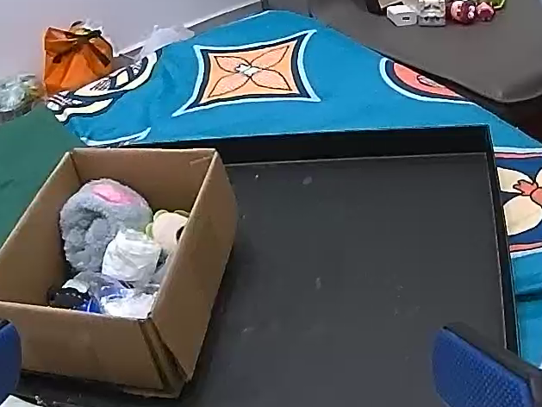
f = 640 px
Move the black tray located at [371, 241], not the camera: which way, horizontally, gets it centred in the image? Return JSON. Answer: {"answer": "left"}
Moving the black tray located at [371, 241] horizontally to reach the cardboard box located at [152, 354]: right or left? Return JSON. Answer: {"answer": "left"}
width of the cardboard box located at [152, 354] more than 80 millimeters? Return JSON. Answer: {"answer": true}
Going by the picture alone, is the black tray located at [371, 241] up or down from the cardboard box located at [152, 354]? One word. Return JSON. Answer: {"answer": "up"}
